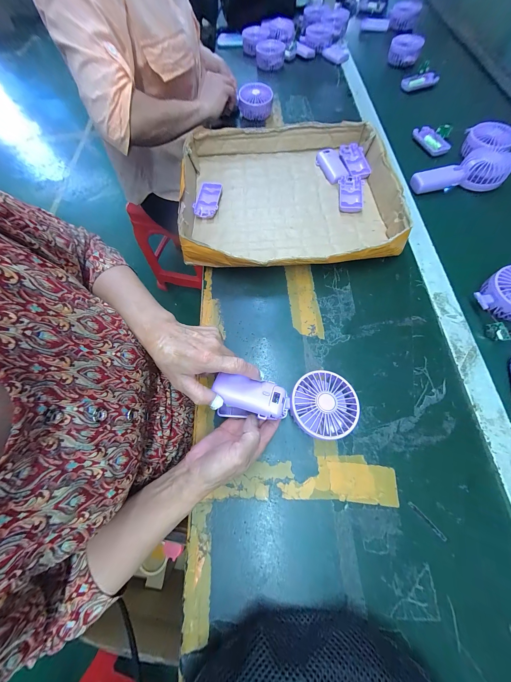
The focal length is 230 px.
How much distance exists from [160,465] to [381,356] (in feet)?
1.215

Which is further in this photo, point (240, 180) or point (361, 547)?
point (240, 180)

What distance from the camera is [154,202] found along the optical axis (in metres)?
0.771

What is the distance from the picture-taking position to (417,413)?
32.8 cm

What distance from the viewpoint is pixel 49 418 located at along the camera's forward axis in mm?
190

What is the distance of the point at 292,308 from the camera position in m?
0.399

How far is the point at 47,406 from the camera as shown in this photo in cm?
19.0

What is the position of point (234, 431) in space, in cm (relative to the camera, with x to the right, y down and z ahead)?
(-2.8, 11.9, 29.9)

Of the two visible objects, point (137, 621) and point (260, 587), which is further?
point (137, 621)

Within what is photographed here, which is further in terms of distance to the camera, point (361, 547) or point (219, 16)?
point (219, 16)

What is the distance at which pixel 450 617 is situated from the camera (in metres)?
0.250

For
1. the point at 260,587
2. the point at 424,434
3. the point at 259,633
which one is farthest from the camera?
the point at 424,434

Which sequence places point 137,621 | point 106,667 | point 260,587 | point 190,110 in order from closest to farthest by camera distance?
1. point 260,587
2. point 190,110
3. point 137,621
4. point 106,667

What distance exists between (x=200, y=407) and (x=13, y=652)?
24.2 centimetres

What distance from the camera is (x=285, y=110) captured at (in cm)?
67.0

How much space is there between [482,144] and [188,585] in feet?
3.116

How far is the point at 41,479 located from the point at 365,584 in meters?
0.352

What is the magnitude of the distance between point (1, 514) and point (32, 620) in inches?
4.40

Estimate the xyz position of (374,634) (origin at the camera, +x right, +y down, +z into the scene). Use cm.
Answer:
(12.5, 30.7, 23.9)

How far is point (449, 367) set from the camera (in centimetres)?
34.8

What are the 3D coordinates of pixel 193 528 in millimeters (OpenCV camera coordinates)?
(-77, 234, 285)

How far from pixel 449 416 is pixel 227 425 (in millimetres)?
314

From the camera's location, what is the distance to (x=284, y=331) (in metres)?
0.384
